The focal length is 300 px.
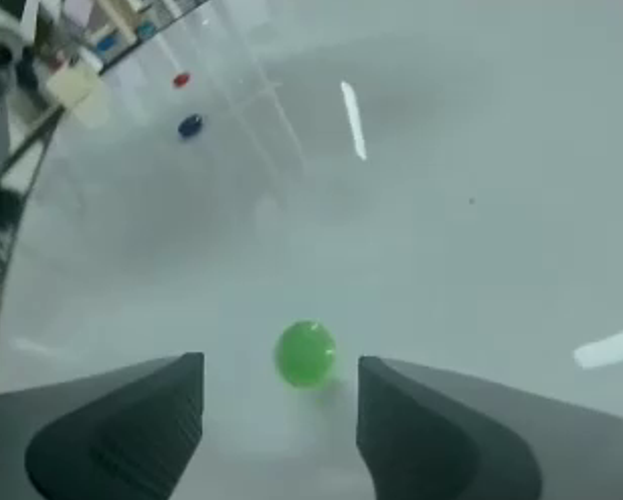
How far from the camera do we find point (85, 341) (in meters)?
0.211

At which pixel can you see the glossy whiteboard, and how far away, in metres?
[504,209], 0.150 metres

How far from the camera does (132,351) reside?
0.190 m

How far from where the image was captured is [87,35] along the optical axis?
171.8 cm

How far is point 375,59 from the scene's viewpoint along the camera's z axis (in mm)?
254

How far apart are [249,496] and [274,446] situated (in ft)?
0.094

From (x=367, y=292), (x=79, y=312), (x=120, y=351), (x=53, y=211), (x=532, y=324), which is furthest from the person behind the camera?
(x=53, y=211)

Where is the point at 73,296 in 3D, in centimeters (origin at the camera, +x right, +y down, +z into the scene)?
(-22.3, 5.0, 24.2)

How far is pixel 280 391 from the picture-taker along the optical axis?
0.484 feet

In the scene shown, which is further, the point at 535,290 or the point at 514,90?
the point at 514,90

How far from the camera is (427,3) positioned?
283 mm

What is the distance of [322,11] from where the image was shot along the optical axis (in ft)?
1.180

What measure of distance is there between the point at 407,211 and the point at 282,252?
0.078m

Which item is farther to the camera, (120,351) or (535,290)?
(120,351)

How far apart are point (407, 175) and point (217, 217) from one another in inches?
5.41

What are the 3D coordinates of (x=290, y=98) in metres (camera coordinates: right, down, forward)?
(-0.019, -0.143, 0.267)

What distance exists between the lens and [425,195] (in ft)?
0.559

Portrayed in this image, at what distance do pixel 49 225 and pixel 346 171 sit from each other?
1.355ft

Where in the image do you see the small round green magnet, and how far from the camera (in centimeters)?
(306,357), 12.9 centimeters
